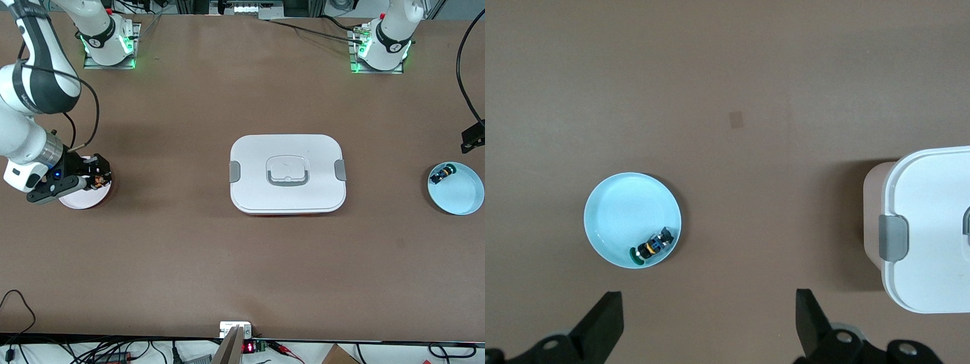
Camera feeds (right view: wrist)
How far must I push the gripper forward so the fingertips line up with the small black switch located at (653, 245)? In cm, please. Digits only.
36.3

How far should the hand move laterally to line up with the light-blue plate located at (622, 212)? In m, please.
left by 0.200

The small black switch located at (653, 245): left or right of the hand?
left

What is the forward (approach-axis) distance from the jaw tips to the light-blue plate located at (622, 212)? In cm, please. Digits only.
40.2

